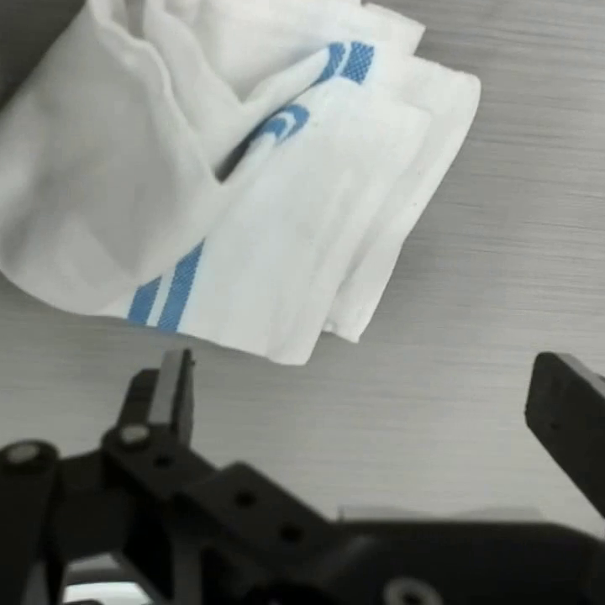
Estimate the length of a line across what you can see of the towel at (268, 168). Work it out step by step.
Actual span ≈ 18.1 cm
Endpoints: (7, 105), (424, 207)
Span in the image = √((424 - 7)² + (207 - 105)²) = 429 px
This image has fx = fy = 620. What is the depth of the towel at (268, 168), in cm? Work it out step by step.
Distance = focal length × actual span / span in the image = 620 × 18.1 / 429 = 26.2 cm
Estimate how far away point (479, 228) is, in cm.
29.5
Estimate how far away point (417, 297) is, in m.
0.32
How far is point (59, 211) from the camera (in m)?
0.26
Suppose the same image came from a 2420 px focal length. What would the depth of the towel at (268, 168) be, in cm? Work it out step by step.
Distance = focal length × actual span / span in the image = 2420 × 18.1 / 429 = 102.1 cm
